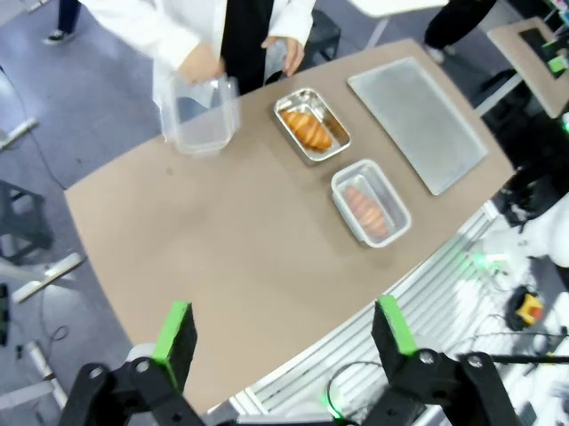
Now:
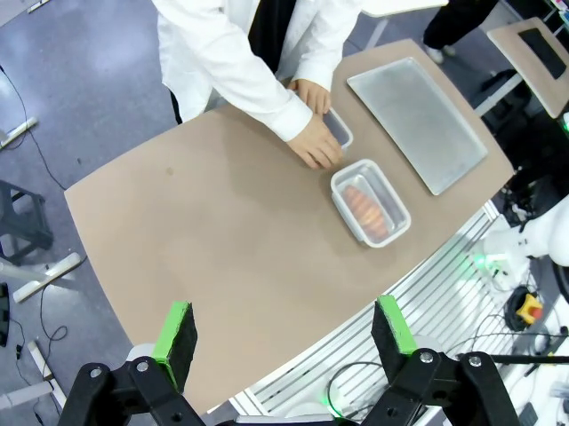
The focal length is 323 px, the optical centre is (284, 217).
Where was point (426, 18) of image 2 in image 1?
[426, 18]
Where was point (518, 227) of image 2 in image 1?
[518, 227]
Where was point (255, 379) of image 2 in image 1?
[255, 379]
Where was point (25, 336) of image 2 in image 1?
[25, 336]
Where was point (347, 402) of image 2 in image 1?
[346, 401]
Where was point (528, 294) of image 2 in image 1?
[528, 294]
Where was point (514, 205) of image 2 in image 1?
[513, 205]
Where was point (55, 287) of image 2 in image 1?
[55, 287]
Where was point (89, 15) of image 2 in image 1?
[89, 15]
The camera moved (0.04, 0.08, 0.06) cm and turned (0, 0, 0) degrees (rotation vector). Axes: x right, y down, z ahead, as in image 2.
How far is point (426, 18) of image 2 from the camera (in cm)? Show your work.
In image 1: (426, 18)
Lens distortion: too large to triangulate
Estimated depth ≈ 242.2 cm
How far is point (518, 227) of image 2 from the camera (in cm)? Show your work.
In image 1: (518, 227)
Lens distortion: too large to triangulate
Estimated depth ≈ 80.5 cm
